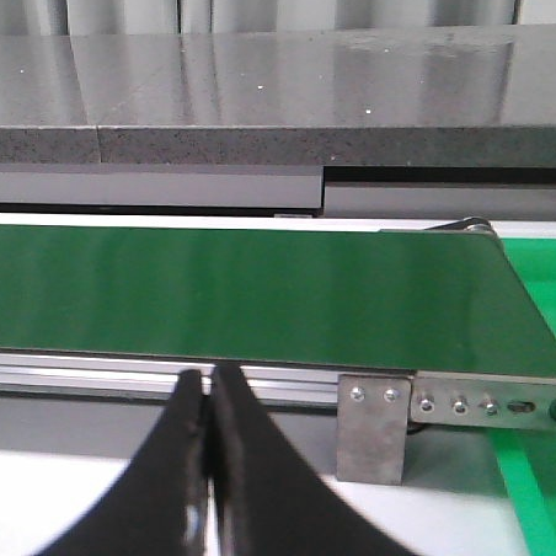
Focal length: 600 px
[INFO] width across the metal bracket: 3.3 centimeters
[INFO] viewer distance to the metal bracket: 30.0 centimeters
